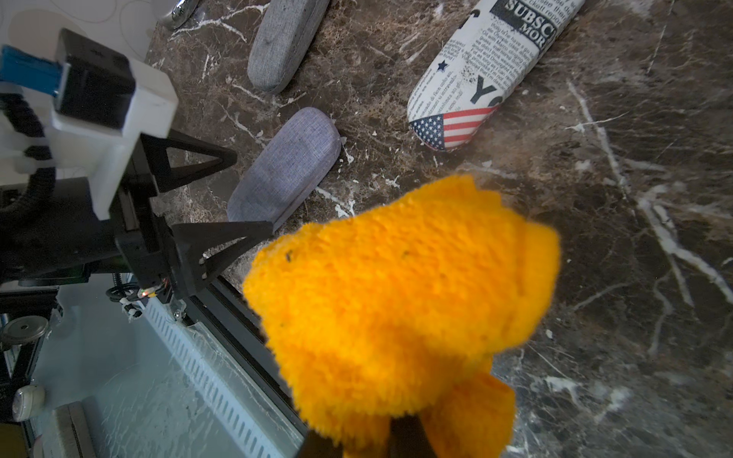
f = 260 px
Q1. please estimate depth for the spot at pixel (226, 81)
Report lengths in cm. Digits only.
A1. 38.3

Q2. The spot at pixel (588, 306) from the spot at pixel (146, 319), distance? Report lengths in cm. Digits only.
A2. 55.3

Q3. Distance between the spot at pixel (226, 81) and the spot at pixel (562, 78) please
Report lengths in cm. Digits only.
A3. 41.5

